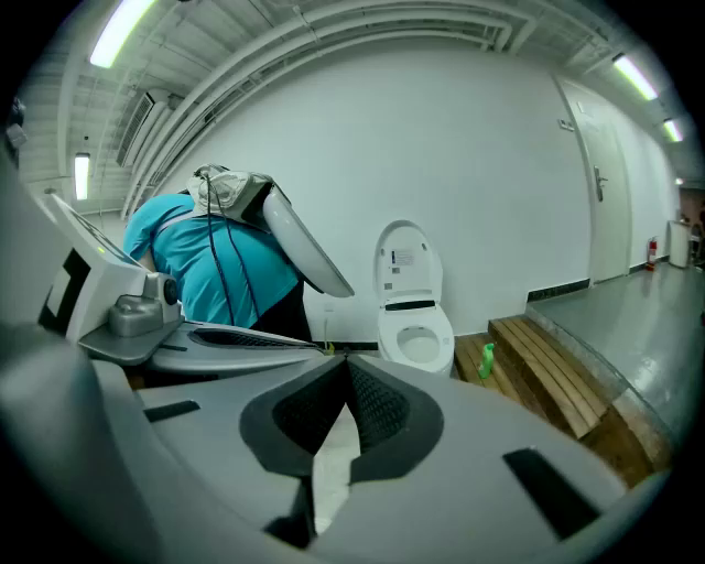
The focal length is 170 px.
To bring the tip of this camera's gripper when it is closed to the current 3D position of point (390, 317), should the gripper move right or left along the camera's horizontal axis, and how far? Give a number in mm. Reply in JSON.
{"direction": "right", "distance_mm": 241}

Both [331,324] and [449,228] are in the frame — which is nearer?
[449,228]

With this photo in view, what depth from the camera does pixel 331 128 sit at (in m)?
0.975

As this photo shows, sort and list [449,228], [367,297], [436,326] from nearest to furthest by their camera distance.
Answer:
[436,326], [449,228], [367,297]

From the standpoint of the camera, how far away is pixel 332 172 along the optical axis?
104.9 cm

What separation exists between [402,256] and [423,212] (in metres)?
0.322

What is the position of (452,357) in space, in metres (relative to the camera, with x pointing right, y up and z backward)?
(0.438, -0.341, -0.607)

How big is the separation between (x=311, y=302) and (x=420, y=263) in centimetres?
88.7

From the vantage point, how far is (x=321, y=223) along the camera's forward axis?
1.143 m

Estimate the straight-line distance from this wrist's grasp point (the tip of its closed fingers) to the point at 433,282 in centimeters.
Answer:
99.9

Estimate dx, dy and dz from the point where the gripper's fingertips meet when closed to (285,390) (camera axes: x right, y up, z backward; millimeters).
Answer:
(-22, 3, 43)

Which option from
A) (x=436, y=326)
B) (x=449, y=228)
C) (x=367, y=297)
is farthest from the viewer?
(x=367, y=297)

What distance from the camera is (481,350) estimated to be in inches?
35.34

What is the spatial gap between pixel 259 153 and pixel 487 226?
1869 millimetres

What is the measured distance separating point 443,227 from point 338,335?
45.13 inches

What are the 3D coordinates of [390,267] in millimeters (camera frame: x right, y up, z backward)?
(255, 69, -1024)

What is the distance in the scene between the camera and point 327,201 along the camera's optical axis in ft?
3.603

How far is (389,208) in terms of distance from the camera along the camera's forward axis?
1.018 metres

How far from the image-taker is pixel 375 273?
103.4 cm

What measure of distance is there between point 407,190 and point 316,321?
3.980 ft

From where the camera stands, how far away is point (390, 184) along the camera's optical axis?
98.4cm

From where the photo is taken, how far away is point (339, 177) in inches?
41.20

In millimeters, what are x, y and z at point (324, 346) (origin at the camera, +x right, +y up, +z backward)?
(-230, -616, -1423)

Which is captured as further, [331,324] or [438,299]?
[331,324]

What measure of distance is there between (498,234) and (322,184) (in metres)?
1.269

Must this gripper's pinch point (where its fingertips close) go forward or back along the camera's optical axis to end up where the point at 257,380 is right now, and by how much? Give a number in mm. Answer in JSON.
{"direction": "back", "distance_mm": 39}

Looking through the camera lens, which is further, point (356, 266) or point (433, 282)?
point (356, 266)
